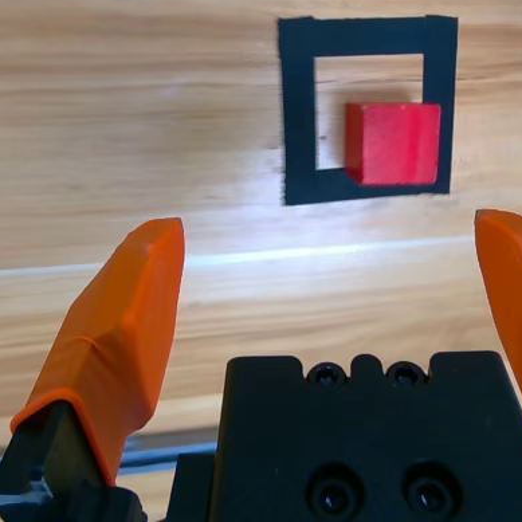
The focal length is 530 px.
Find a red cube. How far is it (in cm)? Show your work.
Pixel: (389, 138)
Edges: (393, 103), (393, 184)
Size in pixels = 184 − 103 = 81 px
Physical size ≈ 4.1 cm
Depth = focal length × physical size / size in pixels = 530 × 4.1 / 81 = 26.8 cm
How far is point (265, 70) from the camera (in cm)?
28.7
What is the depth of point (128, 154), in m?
0.286
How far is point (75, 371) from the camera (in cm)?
8.6
